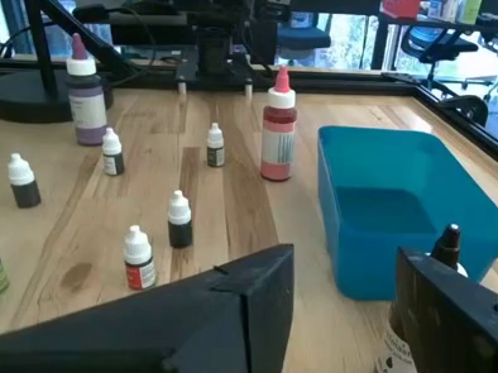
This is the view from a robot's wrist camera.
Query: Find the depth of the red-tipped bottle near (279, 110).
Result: approximately 40.6 cm
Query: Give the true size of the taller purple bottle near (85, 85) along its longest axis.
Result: approximately 11.6 cm
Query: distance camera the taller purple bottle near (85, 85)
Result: approximately 44.1 cm
